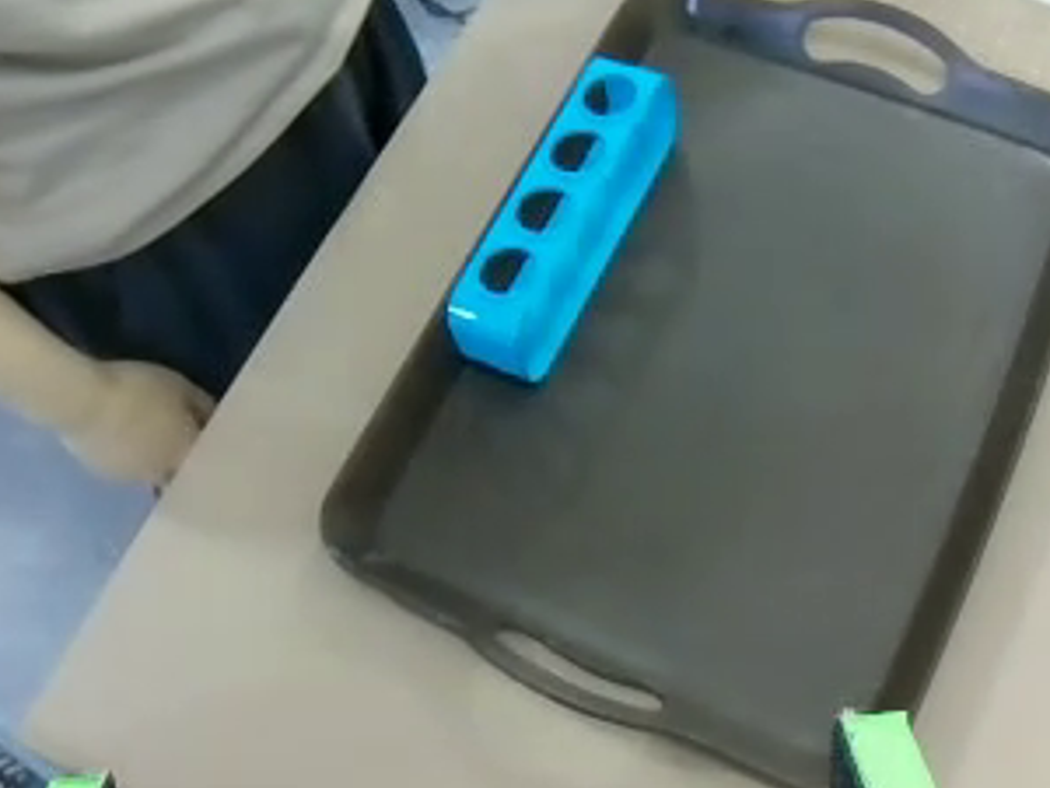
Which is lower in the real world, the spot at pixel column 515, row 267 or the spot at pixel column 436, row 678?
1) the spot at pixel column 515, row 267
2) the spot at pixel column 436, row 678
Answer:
2
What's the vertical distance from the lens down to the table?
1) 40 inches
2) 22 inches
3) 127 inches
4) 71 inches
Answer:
2
